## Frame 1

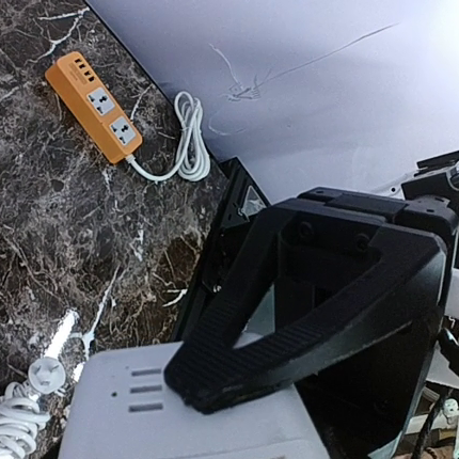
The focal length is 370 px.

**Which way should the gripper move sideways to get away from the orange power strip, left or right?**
right

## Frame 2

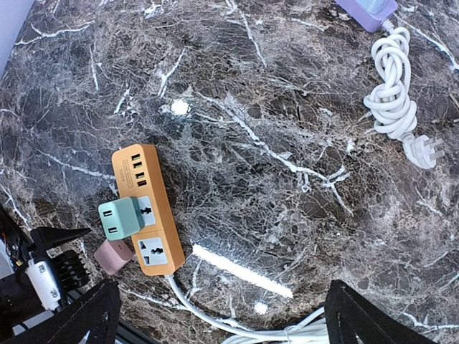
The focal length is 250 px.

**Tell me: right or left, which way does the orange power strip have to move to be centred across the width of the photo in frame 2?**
right

